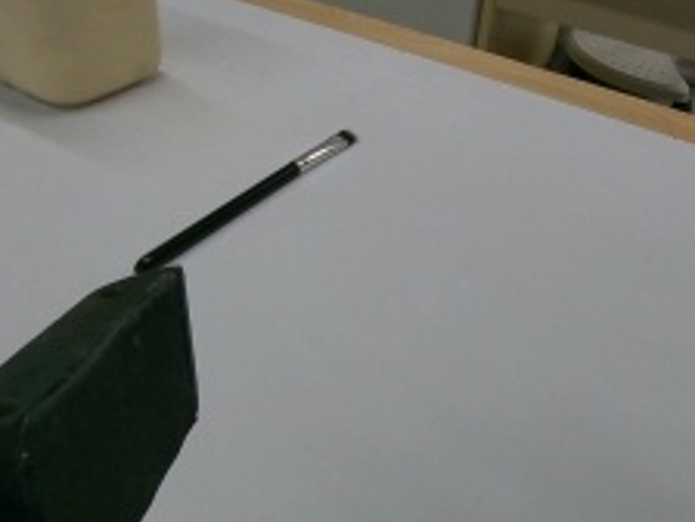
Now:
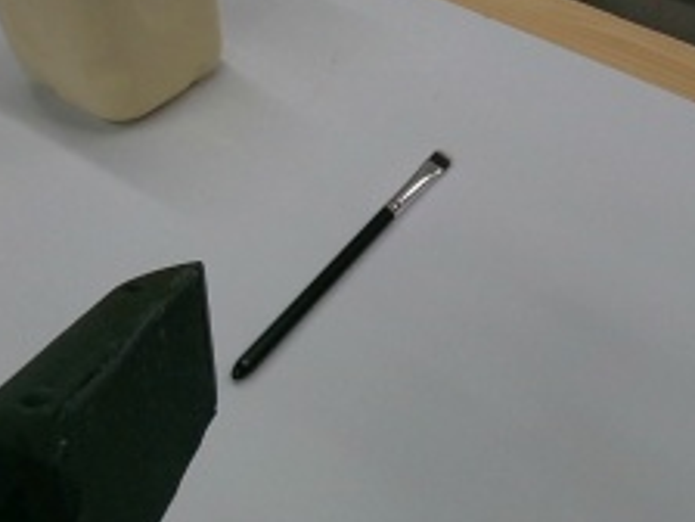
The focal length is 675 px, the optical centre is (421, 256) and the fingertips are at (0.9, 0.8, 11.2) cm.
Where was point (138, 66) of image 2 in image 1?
[81, 51]
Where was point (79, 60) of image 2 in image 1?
[29, 38]
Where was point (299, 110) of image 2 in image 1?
[226, 104]
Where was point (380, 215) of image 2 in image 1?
[286, 169]
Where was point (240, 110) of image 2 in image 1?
[174, 104]
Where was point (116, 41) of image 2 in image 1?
[62, 25]
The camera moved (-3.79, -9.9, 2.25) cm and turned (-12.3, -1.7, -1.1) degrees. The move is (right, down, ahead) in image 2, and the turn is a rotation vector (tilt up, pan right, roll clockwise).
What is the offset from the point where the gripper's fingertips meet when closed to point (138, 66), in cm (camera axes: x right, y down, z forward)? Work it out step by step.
Same point in image 1: (81, 51)
Lens distortion: small
With the camera's turn undone = (81, 51) rotated by (12.3, 1.7, 1.1) degrees = (80, -124)
Disparity in y = -124 − 66 = -190 px
Pixels from centre = -124 − 256 = -380 px
Depth = (focal length × move down − pixels from centre × move ahead) ÷ disparity = (675 × (-9.9) − (-380) × 2.25) ÷ (-190) = (-6682.5 − (-855)) ÷ (-190) = -5827.5 ÷ (-190) = 30.7 cm
Right of the camera ≈ -13.0 cm
Down from the camera ≈ -8.6 cm
Offset = (right, down, depth) − fingertips = (-13.0, -8.6, 30.7) − (0.9, 0.8, 11.2) = (-13.9, -9.4, 19.5) cm
If I closed now, would that point be between the fingertips? no
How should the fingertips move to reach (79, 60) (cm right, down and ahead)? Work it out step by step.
Same point in image 1: (29, 38)
Lens distortion: small
With the camera's turn undone = (29, 38) rotated by (12.3, 1.7, 1.1) degrees = (24, -139)
Disparity in y = -139 − 60 = -199 px
Pixels from centre = -139 − 256 = -395 px
Depth = (focal length × move down − pixels from centre × move ahead) ÷ disparity = (675 × (-9.9) − (-395) × 2.25) ÷ (-199) = (-6682.5 − (-888.75)) ÷ (-199) = -5793.75 ÷ (-199) = 29.1 cm
Right of the camera ≈ -14.9 cm
Down from the camera ≈ -8.5 cm
Offset = (right, down, depth) − fingertips = (-14.9, -8.5, 29.1) − (0.9, 0.8, 11.2) = (-15.8, -9.3, 17.9) cm
If I closed now, would that point be between the fingertips? no
